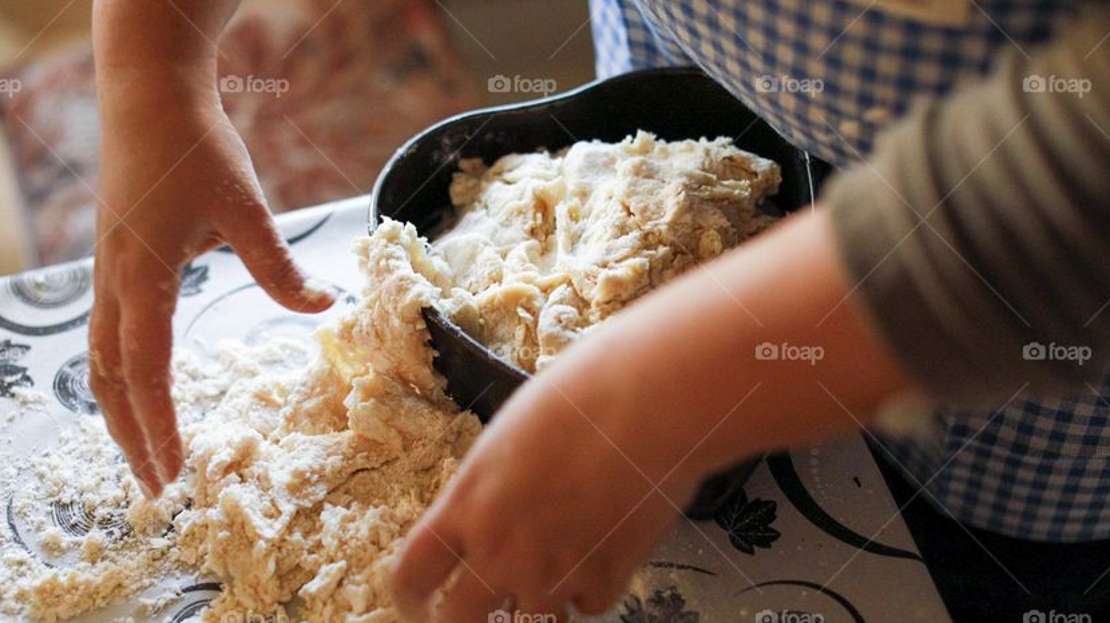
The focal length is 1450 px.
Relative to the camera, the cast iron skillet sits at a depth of 31.5 inches.
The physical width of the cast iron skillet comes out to 8.0 inches.
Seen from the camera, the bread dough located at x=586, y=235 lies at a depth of 28.7 inches.
